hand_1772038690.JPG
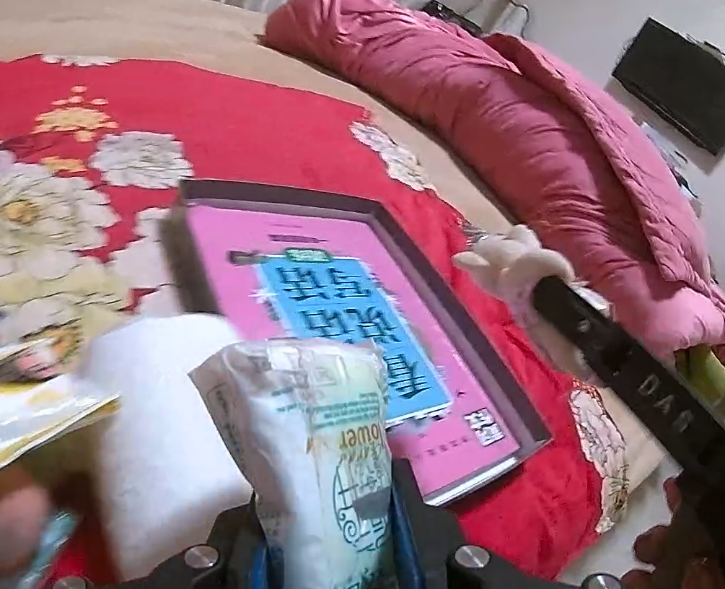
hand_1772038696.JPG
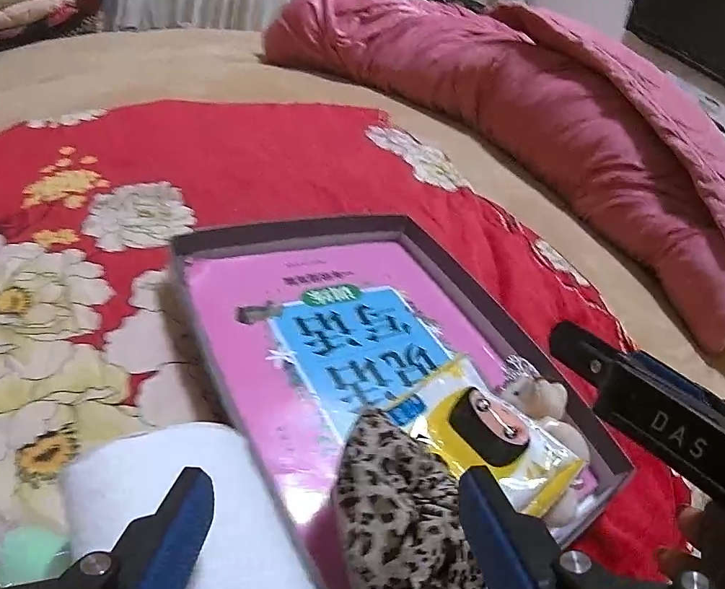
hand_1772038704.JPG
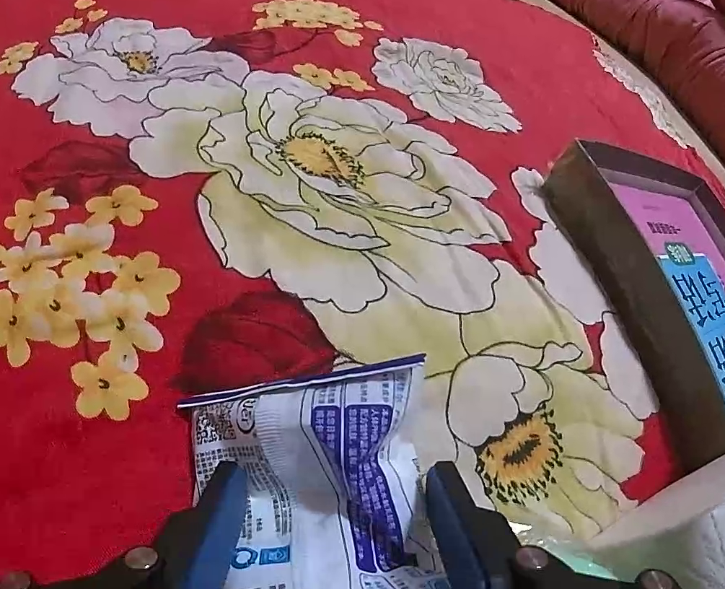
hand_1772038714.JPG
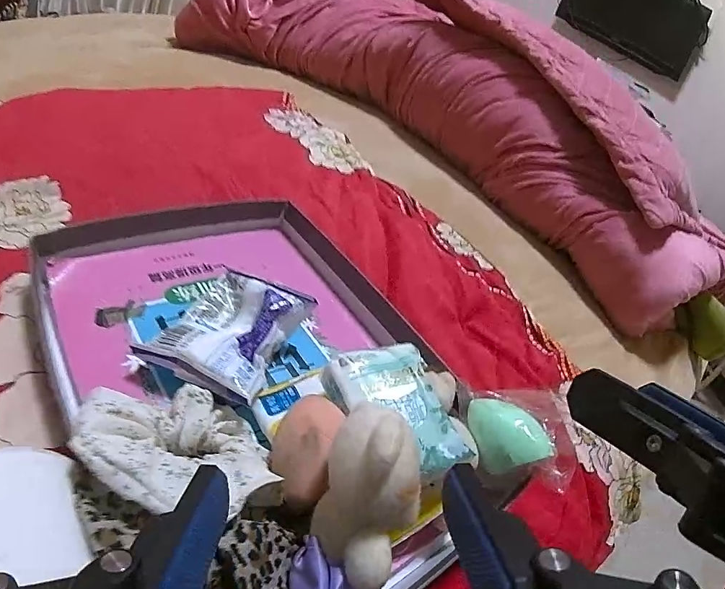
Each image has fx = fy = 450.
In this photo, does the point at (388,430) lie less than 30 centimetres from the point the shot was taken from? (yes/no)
Yes
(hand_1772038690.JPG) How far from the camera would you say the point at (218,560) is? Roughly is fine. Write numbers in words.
Seven centimetres
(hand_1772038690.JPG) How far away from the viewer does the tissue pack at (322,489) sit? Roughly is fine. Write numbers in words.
Eight centimetres
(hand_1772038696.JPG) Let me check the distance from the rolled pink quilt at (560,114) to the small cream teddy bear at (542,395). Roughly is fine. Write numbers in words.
Sixty centimetres
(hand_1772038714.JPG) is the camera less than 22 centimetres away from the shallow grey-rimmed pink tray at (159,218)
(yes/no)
No
